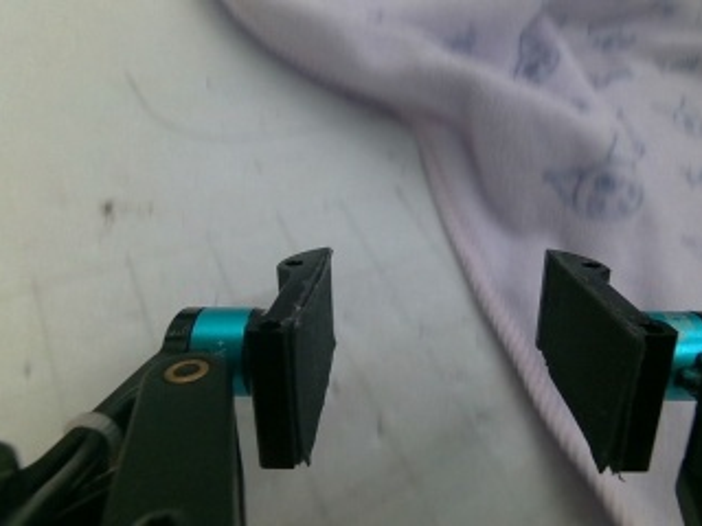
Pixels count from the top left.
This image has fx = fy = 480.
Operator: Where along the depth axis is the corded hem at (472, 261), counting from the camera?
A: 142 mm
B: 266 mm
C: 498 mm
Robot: A: 142 mm
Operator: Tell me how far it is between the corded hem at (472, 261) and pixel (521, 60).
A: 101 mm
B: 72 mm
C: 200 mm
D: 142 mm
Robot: A: 101 mm
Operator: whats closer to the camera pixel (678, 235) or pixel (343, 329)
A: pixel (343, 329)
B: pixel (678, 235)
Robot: A: pixel (343, 329)
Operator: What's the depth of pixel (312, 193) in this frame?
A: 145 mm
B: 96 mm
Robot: A: 145 mm
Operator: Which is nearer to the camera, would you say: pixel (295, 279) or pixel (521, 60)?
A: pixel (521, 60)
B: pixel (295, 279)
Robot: B: pixel (295, 279)
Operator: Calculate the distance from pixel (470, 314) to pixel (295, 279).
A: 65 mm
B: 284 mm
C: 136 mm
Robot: A: 65 mm
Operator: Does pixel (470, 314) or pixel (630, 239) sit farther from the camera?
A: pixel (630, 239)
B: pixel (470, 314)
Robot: A: pixel (630, 239)
